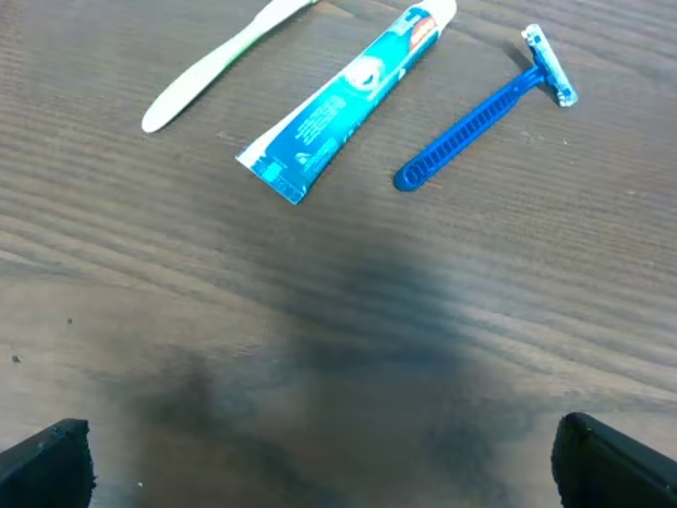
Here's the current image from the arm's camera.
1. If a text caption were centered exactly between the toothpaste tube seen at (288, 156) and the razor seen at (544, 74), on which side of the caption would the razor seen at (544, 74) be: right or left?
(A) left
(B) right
B
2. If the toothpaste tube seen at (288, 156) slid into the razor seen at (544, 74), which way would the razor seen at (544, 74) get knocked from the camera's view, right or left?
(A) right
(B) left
A
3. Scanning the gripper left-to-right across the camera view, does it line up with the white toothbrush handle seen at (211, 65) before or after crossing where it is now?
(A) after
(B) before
B
